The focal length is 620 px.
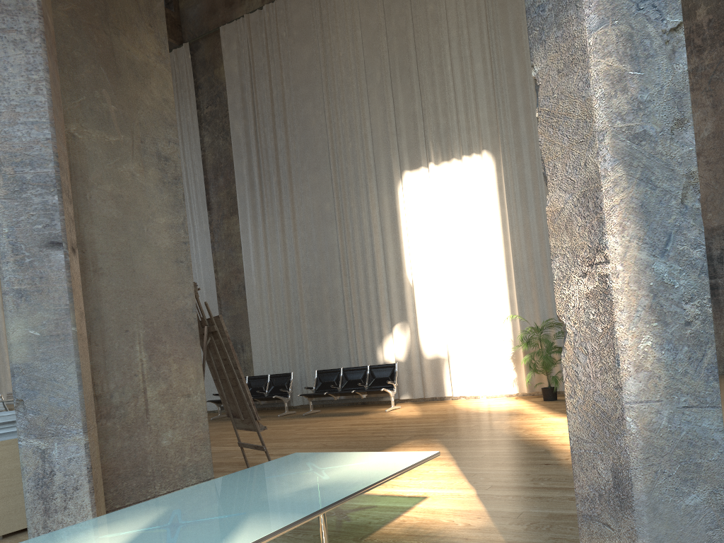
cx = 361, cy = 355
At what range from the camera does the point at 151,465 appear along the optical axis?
4462 millimetres

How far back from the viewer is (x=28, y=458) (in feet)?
10.2

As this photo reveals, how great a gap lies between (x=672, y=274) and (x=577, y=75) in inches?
24.7

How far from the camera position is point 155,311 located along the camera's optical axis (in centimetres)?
462

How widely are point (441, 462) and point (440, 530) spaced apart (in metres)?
2.11

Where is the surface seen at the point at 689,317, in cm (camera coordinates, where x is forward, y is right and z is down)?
(176, 93, -11)

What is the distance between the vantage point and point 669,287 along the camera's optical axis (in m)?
1.74

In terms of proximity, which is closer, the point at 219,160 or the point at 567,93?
the point at 567,93

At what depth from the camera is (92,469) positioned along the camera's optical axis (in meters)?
3.23

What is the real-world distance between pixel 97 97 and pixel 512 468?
4242 millimetres

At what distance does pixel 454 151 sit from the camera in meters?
11.4

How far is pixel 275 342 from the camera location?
13677mm

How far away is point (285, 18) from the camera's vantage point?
1303 centimetres

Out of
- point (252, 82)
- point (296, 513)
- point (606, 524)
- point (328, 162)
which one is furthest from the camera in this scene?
point (252, 82)

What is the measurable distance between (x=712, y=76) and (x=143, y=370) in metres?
9.52

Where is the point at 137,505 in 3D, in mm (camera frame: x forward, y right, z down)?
(2691, -972, 648)

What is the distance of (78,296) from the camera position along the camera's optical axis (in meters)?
3.35

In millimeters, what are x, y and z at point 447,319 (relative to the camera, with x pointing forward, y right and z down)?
(11543, 1596, -661)

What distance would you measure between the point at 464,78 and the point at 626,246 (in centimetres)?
1061

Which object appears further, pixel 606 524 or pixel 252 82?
pixel 252 82

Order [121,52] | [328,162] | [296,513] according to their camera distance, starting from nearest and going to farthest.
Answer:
1. [296,513]
2. [121,52]
3. [328,162]

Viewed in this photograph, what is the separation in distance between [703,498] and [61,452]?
285cm

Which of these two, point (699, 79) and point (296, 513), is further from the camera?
point (699, 79)
